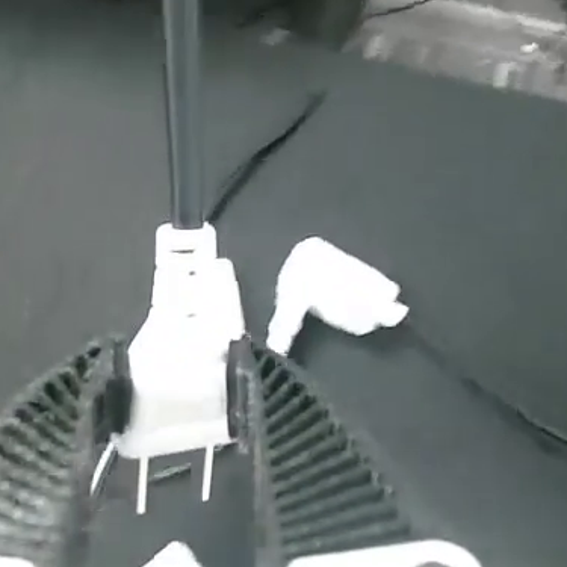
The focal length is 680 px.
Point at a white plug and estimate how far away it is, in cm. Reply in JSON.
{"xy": [325, 283], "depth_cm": 30.7}
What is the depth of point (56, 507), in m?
0.088
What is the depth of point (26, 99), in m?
0.391
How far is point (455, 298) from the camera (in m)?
0.320
